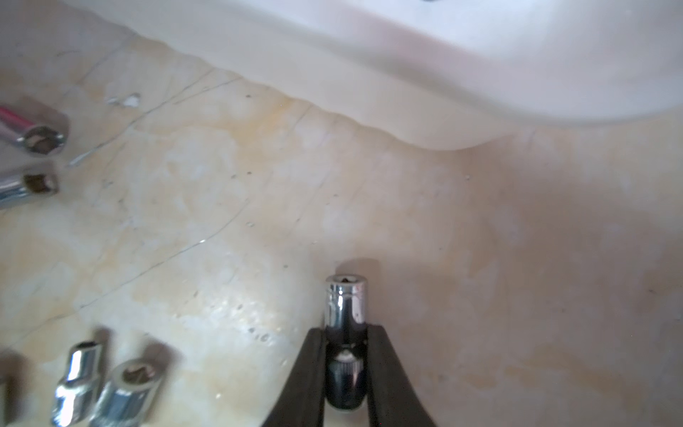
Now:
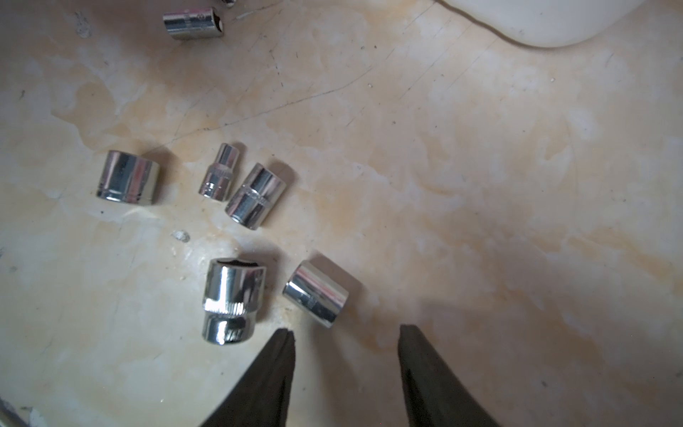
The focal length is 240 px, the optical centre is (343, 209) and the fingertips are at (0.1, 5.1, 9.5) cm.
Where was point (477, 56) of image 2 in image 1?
[375, 163]
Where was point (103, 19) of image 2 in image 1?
out of view
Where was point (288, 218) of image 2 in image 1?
[177, 407]
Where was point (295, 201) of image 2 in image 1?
[182, 386]
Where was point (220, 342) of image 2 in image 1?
out of view
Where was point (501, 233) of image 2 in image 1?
[427, 377]
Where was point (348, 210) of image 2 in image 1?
[247, 385]
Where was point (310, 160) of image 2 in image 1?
[191, 332]
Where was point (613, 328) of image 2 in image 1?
out of view
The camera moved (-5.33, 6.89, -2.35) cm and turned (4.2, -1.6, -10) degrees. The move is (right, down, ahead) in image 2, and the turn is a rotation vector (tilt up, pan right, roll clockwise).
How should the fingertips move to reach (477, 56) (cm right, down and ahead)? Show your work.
Same point in image 1: (375, 163)
Lens distortion: small
Without the rotation = (375, 163) rotated by (-4.2, 1.6, 10) degrees = (387, 188)
Shift in y = 188 − 56 = 132 px
Pixels from centre = 188 − 209 = -21 px
Depth = (focal length × move down − pixels from centre × move ahead) ÷ shift = (240 × 6.89 − (-21) × (-2.35)) ÷ 132 = (1653.6 − 49.35) ÷ 132 = 1604.25 ÷ 132 = 12.2 cm
Right of the camera ≈ 6.9 cm
Down from the camera ≈ -7.3 cm
From the fingertips = (right, down, depth) − fingertips = (6.9, -7.3, 12.2) − (0.1, 5.1, 9.5) = (6.8, -12.4, 2.7) cm
Between the fingers? no
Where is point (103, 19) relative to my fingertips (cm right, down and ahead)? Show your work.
Same point in image 1: out of view, so can't triangulate
Depth ≈ 13.5 cm
Right of the camera ≈ -13.6 cm
Down from the camera ≈ -10.0 cm
From the fingertips = (right, down, depth) − fingertips = (-13.6, -10.0, 13.5) − (0.1, 5.1, 9.5) = (-13.7, -15.1, 4.0) cm
Between the fingers? no
